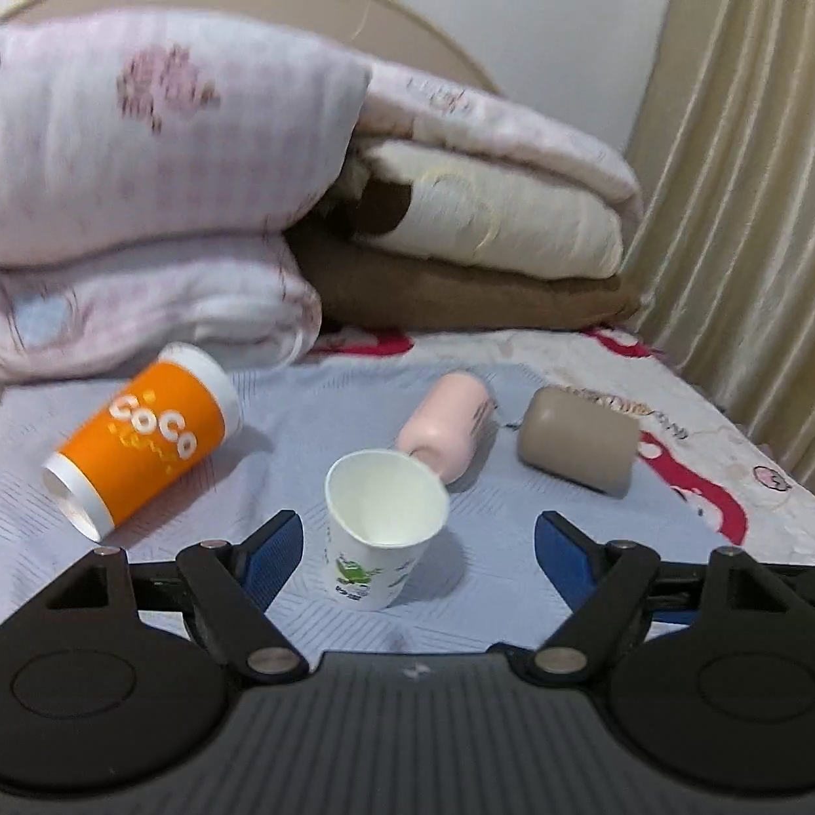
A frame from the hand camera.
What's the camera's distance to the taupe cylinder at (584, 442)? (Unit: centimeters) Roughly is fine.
41 cm
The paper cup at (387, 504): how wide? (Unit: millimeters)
58 mm
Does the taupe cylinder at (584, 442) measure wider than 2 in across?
yes
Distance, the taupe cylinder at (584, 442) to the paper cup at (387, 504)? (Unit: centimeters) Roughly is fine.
21 cm
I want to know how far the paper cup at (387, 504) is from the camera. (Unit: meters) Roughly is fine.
0.28 m
